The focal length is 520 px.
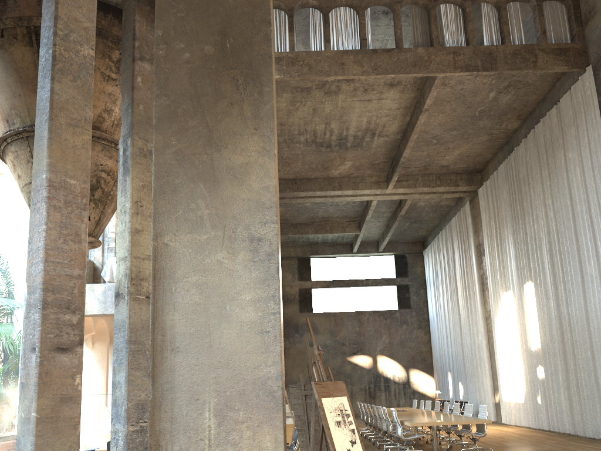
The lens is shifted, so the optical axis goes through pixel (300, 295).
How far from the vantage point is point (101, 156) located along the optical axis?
697 cm

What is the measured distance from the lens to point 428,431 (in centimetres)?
1519

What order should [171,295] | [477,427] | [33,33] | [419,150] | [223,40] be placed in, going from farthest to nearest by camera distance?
[419,150]
[477,427]
[33,33]
[223,40]
[171,295]

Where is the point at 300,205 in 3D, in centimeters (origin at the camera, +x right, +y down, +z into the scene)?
(1, -390, 2237)

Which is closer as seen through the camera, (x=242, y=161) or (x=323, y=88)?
(x=242, y=161)

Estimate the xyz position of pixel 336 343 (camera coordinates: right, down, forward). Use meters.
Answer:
(1.95, 2.59, 27.92)

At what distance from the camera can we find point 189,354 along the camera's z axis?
14.0 feet

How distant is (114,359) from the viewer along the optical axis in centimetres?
552

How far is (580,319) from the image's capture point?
42.0 ft

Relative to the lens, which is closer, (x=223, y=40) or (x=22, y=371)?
(x=22, y=371)

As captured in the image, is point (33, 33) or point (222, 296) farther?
point (33, 33)

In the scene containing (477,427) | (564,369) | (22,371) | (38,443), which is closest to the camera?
(38,443)

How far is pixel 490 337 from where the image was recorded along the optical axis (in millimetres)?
19277

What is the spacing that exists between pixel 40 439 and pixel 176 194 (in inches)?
88.1

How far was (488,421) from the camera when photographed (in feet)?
33.1

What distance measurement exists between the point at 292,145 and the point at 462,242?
8.81 metres

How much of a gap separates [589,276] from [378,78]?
23.7ft

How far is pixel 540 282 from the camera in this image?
48.8 feet

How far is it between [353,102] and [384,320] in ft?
51.1

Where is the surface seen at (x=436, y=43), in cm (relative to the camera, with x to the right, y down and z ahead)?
(328, -609, 1247)

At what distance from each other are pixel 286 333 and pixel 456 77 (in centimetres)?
1718

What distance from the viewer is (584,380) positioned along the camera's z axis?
12764 millimetres

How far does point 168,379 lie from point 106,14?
16.4 feet
